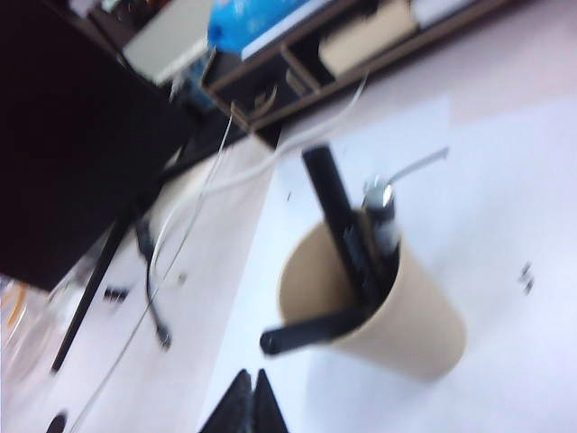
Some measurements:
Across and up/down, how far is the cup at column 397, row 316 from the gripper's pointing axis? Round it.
right 5 cm, down 5 cm
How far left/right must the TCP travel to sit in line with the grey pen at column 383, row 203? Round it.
right 4 cm
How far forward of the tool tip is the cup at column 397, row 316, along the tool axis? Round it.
7 cm
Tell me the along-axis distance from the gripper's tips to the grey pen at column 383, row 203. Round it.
7 cm
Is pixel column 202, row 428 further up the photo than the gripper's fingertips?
no
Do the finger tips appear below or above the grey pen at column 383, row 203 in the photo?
below
